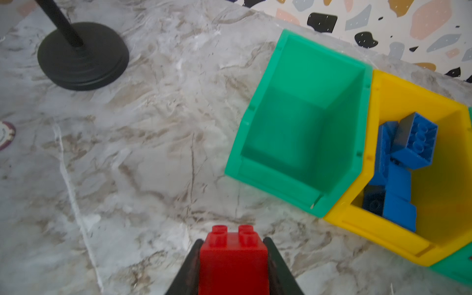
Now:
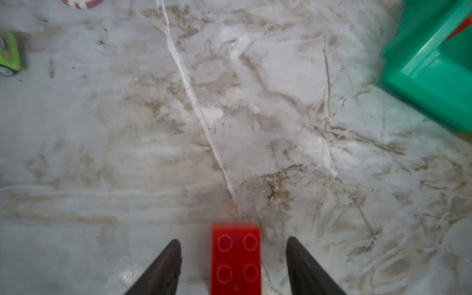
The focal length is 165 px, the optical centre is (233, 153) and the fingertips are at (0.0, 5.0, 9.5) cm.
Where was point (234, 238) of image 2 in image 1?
out of view
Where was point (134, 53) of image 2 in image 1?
[31, 181]
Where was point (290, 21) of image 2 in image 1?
[165, 128]
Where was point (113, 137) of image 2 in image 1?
[5, 256]
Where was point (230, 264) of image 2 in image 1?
out of view
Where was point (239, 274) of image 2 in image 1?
out of view
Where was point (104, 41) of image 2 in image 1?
[8, 176]
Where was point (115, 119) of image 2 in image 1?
[8, 241]
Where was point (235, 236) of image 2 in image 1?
out of view
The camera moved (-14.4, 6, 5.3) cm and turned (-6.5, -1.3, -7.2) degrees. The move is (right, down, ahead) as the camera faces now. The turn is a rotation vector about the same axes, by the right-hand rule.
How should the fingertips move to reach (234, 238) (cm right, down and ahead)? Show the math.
In image 1: out of view, so can't triangulate
Depth by eye: about 10.6 cm
Right of the camera: about 0.1 cm
Down from the camera: about 5.1 cm
From the fingertips = (right, down, depth) - fingertips = (0.1, 5.1, 10.6) - (0.0, 5.0, 9.5) = (0.1, 0.1, 1.1) cm
Would the fingertips close on that exact spot? maybe
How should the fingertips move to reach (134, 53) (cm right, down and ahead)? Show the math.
In image 1: (31, 181)
Lens distortion: small
With the camera's turn undone = (31, 181) rotated by (6.5, 1.3, 7.2) degrees = (40, 137)
Parallax in x = 40 - 134 = -94 px
Pixels from centre = 40 - 233 = -193 px
Depth = (focal length * move right - pixels from centre * move ahead) / parallax = (165 * (-14.4) - (-193) * 5.3) / (-94) = (-2376 - (-1022.9)) / (-94) = -1353.1 / (-94) = 14.4 cm
Right of the camera: about -8.6 cm
Down from the camera: about -8.1 cm
From the fingertips = (right, down, depth) - fingertips = (-8.6, -8.1, 14.4) - (0.0, 5.0, 9.5) = (-8.6, -13.1, 4.9) cm
Would the fingertips close on that exact spot? no
